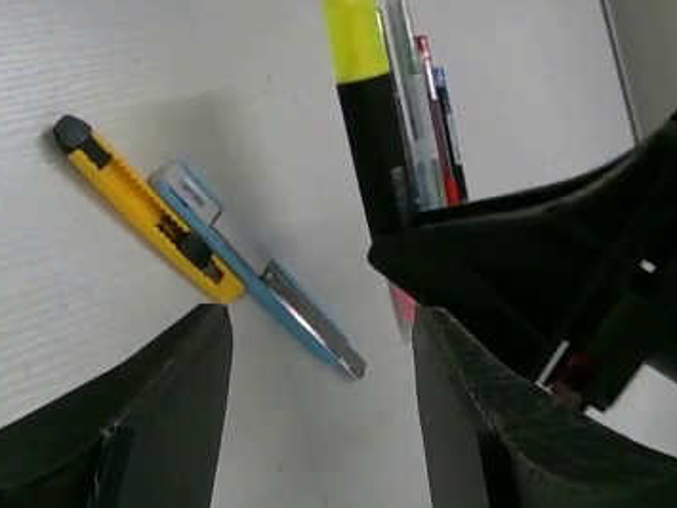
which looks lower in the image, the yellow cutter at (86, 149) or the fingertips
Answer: The fingertips.
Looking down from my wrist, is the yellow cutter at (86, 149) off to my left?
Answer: Yes.
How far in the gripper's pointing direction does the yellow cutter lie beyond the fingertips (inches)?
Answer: 4.6
